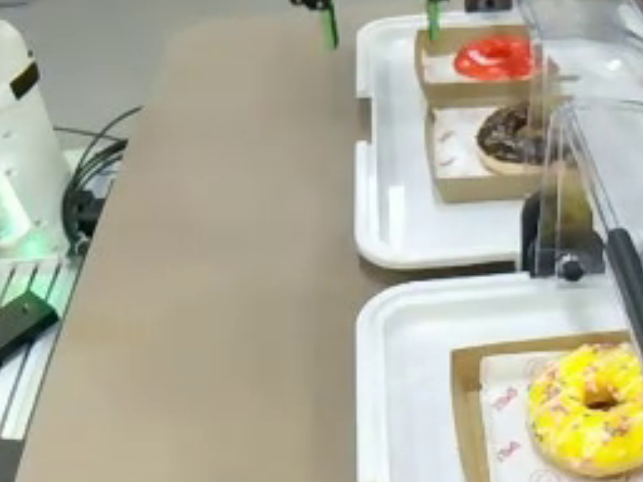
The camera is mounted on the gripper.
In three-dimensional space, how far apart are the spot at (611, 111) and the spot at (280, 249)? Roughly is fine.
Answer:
321 mm
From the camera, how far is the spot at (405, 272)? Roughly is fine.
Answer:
711 mm
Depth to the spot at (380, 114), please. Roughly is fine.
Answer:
875 mm
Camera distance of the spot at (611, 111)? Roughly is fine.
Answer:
533 mm
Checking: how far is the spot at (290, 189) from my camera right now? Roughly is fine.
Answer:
825 mm
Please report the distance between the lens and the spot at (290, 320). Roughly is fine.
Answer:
684 mm
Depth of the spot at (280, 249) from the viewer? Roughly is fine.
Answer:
759 mm
